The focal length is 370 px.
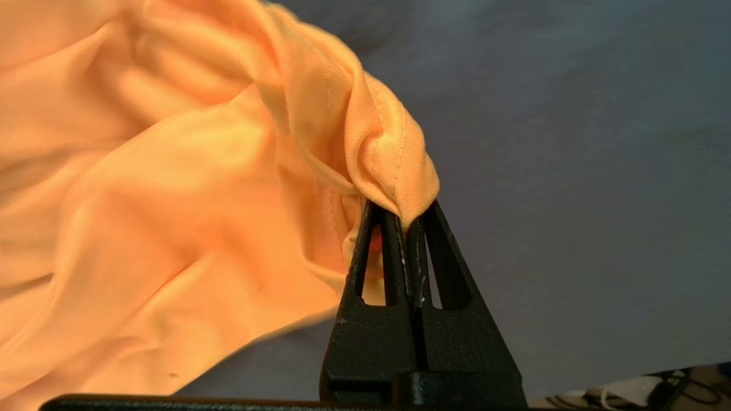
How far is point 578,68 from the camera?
0.196m

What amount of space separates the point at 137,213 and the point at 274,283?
0.075m

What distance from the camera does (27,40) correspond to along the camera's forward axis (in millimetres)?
182

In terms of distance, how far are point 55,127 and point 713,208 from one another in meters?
0.353

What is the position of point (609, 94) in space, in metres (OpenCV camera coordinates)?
(0.132, -0.060, 0.198)

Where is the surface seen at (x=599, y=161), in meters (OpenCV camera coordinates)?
(0.129, -0.025, 0.201)

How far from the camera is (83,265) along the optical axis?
180 mm

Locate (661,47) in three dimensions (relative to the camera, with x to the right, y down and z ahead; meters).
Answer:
(0.158, -0.085, 0.195)

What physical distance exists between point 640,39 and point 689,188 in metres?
0.087

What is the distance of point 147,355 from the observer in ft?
0.647

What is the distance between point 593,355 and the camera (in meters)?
0.220

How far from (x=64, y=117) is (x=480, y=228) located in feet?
0.727

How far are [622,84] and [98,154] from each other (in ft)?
0.914

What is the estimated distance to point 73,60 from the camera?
17.5cm

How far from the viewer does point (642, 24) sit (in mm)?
194

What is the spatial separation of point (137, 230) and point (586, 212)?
9.36 inches

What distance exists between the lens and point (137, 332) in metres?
0.194

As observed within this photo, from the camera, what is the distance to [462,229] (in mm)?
204
